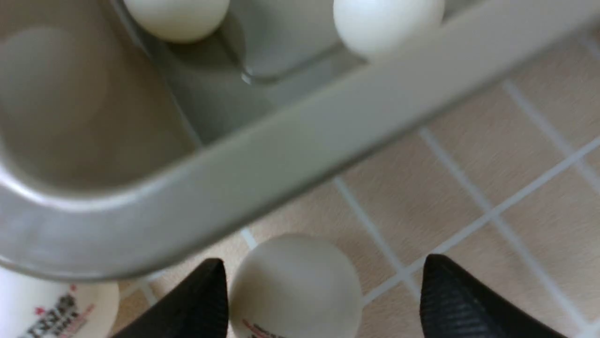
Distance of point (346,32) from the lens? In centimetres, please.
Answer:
16.2
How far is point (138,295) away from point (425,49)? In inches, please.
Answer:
5.0
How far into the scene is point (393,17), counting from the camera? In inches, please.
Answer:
5.8
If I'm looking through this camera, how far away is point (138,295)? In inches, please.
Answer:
5.9
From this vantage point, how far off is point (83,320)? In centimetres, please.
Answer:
11.9
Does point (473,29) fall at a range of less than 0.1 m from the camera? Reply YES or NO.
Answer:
YES
